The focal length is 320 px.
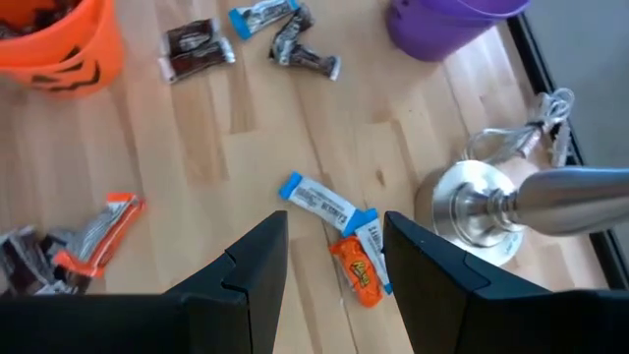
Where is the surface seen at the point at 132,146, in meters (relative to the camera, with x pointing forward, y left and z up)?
(0.331, 0.188, 0.030)

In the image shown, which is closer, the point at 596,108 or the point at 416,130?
the point at 416,130

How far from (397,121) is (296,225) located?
18.4cm

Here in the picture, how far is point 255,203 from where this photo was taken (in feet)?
1.14

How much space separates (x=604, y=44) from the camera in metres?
1.75

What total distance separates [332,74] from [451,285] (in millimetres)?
358

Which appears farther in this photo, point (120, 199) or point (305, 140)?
point (305, 140)

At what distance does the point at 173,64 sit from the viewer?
1.154ft

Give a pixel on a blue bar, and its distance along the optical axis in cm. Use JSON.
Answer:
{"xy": [316, 200], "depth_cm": 34.4}

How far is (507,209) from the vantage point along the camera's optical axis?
31.2 centimetres

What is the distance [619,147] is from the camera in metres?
1.62

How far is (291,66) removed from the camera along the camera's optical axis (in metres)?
0.39

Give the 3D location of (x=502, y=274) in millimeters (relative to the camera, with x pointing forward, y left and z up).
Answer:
(64, -38, -20)

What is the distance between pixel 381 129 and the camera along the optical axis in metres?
0.40

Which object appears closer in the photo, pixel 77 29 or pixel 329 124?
pixel 77 29

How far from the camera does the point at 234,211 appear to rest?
1.114 feet

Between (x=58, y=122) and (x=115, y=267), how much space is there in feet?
0.52

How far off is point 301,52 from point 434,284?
35.2cm
